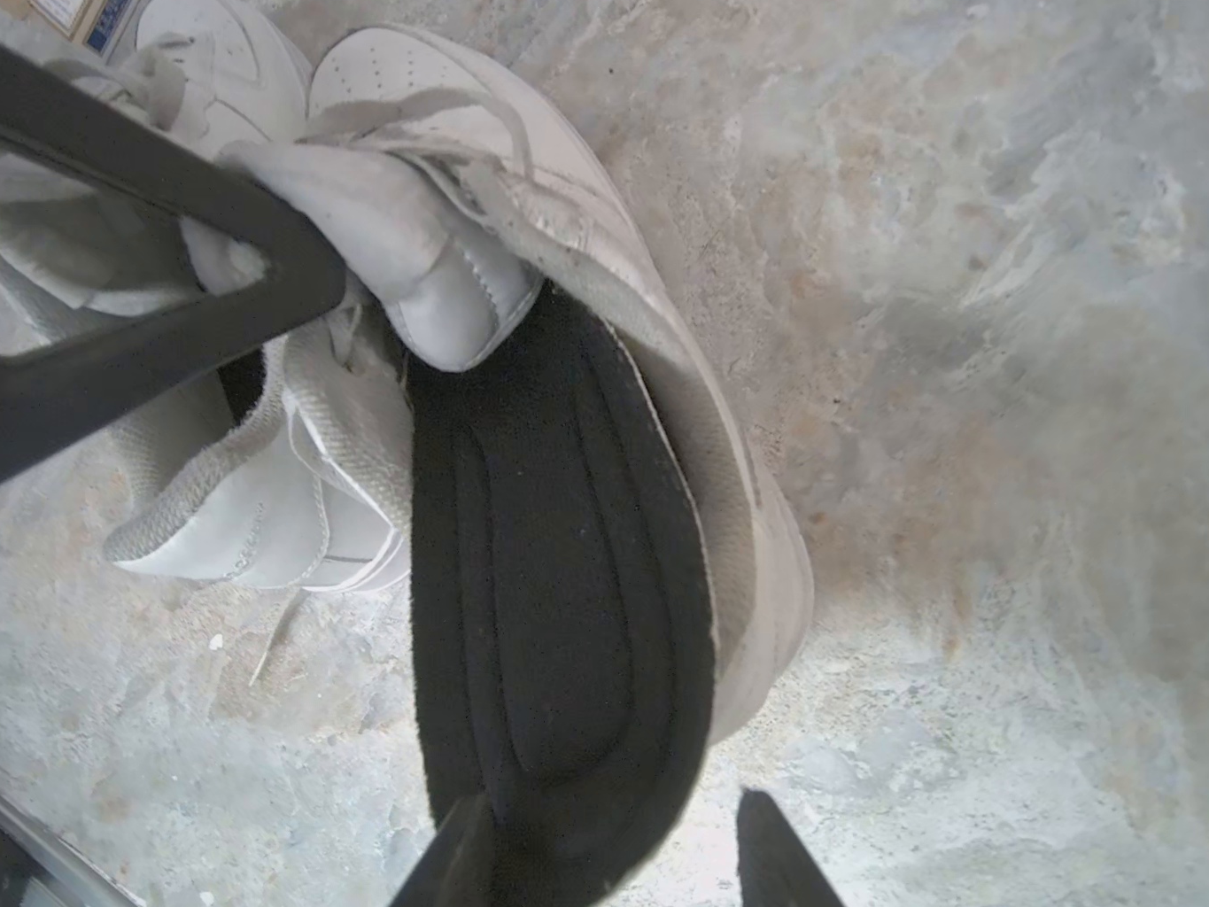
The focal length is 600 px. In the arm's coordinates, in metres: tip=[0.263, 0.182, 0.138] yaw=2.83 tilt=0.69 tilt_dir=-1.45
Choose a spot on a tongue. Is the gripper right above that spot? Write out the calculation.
Tongue: pixel (416, 229)
Where the gripper would land: (733, 686)
Offset right in the picture ≈ -0.049 m
Offset up in the picture ≈ 0.107 m
Picture right, in the arm's axes = (cos(yaw), sin(yaw)) = (cos(2.83), sin(2.83)) = (-0.952, 0.307)
Picture up, in the arm's axes = (-sin(yaw), cos(yaw)) = (-0.307, -0.952)
Move = offset right · picture right + offset up · picture up = -0.049 · (-0.952, 0.307) + 0.107 · (-0.307, -0.952) = (0.014, -0.117) m
Goal = tip + move = (0.263, 0.182) + (0.014, -0.117) = (0.277, 0.065) m
Distance to move = √(0.014² + (-0.117)²) = 0.118 m
Lined up (within 0.02 m)? 0.118 ≥ 0.02, so no
